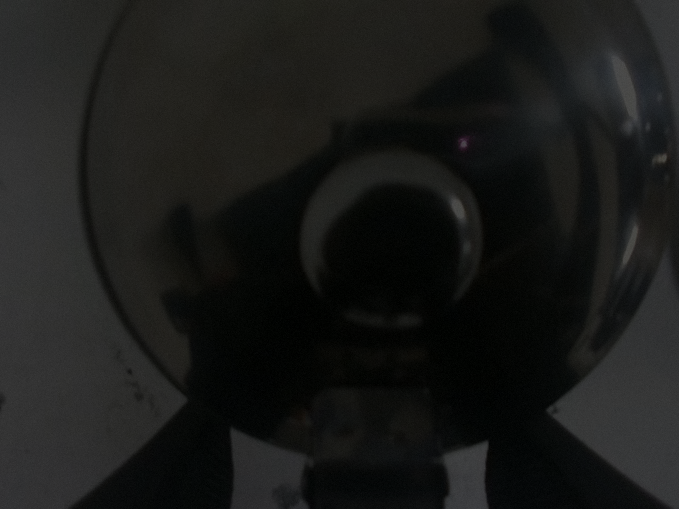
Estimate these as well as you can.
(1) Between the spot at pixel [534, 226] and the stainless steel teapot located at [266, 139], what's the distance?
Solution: 1.3 inches.
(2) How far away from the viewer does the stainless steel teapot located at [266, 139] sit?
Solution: 2.9 inches.
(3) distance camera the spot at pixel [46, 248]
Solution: 6.9 inches.
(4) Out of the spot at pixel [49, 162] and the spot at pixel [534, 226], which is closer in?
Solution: The spot at pixel [534, 226].
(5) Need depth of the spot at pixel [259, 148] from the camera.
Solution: 2.9 inches.
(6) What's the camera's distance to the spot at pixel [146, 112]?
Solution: 3.0 inches.
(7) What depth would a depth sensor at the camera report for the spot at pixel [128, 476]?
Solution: 3.5 inches.
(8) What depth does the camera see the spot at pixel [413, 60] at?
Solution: 2.9 inches.
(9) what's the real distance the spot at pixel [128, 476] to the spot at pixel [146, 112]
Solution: 1.9 inches.
